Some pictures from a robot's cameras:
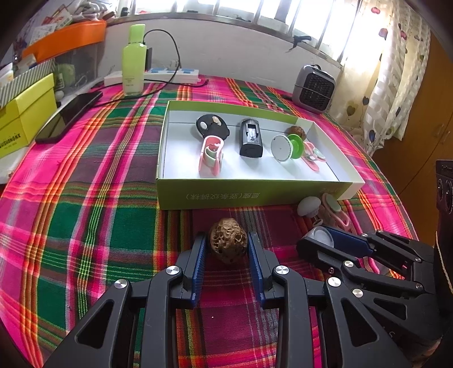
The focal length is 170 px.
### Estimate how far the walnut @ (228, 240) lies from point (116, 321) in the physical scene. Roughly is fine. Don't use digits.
Seventy-seven millimetres.

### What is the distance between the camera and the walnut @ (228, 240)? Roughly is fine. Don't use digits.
One hundred four millimetres.

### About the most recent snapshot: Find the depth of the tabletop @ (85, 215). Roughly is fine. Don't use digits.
One hundred fifteen millimetres.

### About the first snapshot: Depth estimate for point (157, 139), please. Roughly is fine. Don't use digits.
One hundred ninety-three millimetres.

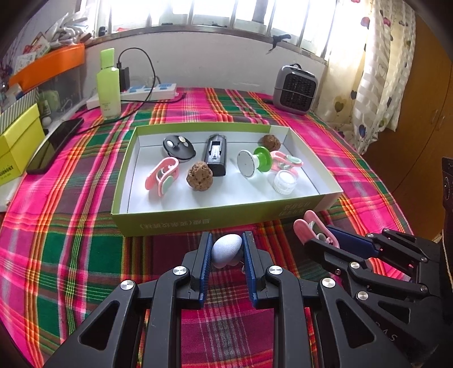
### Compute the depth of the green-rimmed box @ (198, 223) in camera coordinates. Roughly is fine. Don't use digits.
One hundred forty-four millimetres.

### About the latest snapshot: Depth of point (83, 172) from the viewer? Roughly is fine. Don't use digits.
One hundred eighty millimetres.

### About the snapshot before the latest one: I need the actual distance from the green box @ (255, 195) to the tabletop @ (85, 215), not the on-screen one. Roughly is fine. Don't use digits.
One hundred fifty millimetres.

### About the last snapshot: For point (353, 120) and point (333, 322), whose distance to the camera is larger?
Point (353, 120).

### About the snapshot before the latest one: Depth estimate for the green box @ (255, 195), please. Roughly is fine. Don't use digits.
One hundred forty-two millimetres.

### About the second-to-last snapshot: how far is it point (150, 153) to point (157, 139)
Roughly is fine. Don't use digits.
Twenty-six millimetres.

